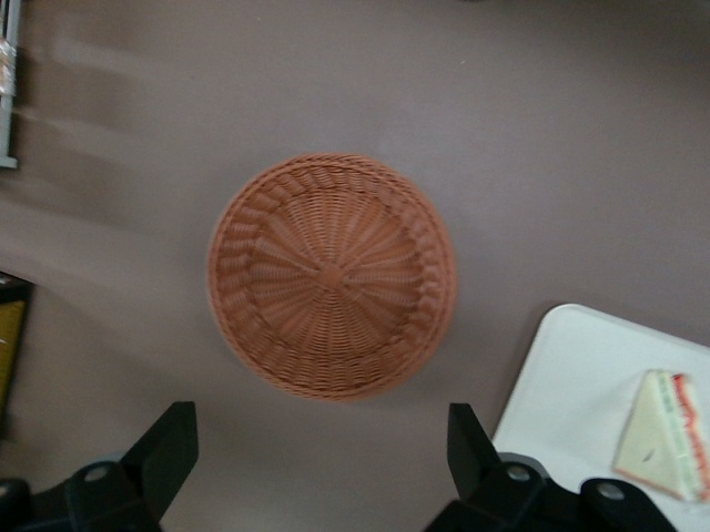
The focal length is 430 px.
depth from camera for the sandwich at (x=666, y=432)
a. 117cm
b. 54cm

b. 54cm

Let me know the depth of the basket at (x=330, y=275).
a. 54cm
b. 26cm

a. 54cm

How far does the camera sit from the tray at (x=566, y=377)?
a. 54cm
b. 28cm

a. 54cm

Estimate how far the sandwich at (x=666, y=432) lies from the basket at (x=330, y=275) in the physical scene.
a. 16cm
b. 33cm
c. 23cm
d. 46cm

d. 46cm

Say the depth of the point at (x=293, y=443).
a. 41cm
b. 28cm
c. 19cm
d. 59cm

d. 59cm

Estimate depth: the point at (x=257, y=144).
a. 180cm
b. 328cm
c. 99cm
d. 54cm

d. 54cm

